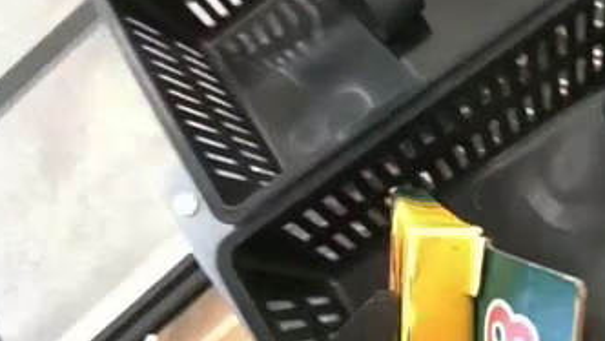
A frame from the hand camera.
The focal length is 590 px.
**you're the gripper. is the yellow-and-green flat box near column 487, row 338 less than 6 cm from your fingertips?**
yes

